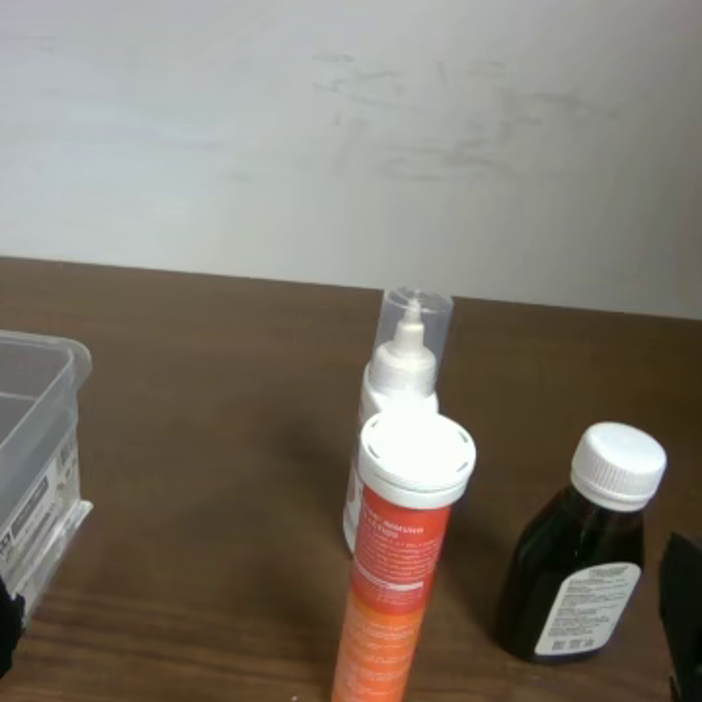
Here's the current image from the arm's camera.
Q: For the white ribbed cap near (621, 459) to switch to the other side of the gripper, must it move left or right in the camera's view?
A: left
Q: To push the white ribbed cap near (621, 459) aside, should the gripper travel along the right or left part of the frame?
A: right
